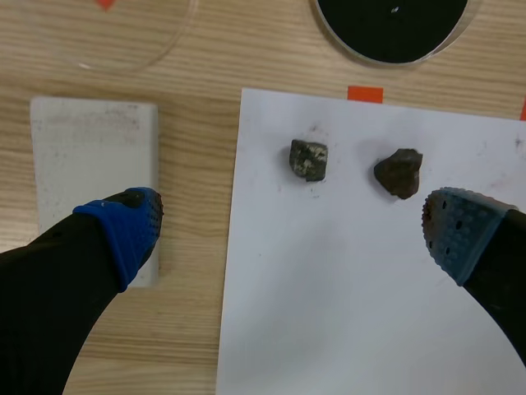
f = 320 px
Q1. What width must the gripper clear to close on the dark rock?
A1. 2.3 centimeters

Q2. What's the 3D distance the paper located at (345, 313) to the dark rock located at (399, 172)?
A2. 9.4 centimeters

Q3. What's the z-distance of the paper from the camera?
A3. 20.4 centimeters

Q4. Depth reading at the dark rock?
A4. 17.1 centimeters

